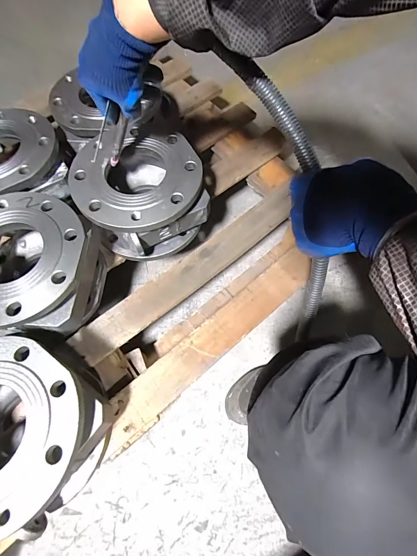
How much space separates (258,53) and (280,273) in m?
0.357

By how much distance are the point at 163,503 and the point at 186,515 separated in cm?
4.2

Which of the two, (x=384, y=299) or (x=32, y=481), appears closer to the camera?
(x=384, y=299)

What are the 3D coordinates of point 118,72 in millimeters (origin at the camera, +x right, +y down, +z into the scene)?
(-95, -218, 327)

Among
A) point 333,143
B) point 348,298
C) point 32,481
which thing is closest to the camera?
point 32,481

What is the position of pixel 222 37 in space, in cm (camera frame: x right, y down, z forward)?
(1.1, -19.1, 24.4)

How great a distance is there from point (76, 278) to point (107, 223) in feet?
0.306

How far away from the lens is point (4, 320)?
40.0cm

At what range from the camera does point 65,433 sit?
0.345 meters

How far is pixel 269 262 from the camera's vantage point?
0.689 metres

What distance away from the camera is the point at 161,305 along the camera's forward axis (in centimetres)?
54.1

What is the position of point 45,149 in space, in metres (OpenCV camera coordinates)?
(-0.286, -0.226, 0.540)

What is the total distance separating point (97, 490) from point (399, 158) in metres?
1.047

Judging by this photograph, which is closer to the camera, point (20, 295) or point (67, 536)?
point (20, 295)

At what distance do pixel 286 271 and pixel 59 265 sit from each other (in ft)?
1.226

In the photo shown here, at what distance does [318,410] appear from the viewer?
0.617 ft

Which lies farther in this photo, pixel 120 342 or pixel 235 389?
pixel 235 389

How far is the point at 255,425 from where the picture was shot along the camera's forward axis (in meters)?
0.227

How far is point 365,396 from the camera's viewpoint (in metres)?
0.188

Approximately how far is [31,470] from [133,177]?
1.613 feet

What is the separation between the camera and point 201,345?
50.2 cm

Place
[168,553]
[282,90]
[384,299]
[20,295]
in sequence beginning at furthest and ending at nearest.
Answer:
[282,90], [168,553], [20,295], [384,299]

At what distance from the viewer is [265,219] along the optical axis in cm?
61.3
